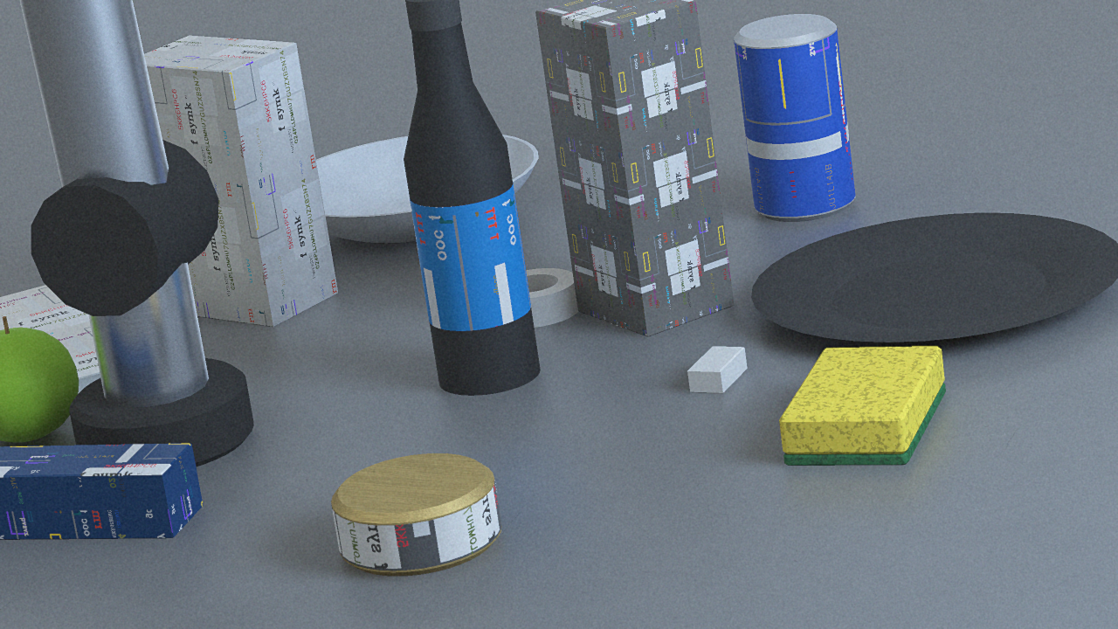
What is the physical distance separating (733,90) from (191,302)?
0.68 metres

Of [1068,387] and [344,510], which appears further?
[1068,387]

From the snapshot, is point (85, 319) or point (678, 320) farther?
point (85, 319)

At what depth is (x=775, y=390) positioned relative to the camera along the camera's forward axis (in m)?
1.85

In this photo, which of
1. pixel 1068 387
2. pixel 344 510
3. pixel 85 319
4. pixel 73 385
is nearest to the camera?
pixel 344 510

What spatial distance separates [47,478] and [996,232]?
61.0 cm

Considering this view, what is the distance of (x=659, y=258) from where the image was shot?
1.96m

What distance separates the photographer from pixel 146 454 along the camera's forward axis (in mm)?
1785

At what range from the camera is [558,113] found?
6.469 ft

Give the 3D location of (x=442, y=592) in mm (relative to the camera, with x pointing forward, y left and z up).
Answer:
(1654, 58, -139)

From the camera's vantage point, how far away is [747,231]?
6.973ft

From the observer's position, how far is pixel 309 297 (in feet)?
6.88

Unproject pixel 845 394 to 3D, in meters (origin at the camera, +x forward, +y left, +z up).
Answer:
(1.758, -0.152, -0.042)

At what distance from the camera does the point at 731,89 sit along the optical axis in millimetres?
2440

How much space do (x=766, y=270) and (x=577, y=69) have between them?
176 mm

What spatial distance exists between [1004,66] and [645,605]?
900mm

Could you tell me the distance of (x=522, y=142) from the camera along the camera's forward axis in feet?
7.41
